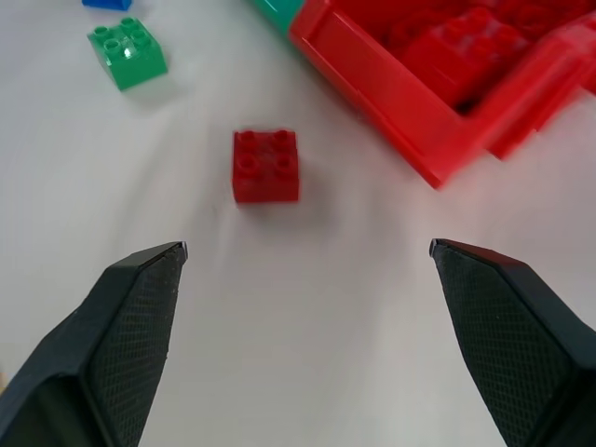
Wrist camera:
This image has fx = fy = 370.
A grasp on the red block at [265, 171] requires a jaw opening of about 1.2 in.
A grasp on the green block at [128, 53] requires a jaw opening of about 1.3 in.
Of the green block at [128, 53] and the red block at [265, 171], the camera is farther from the green block.
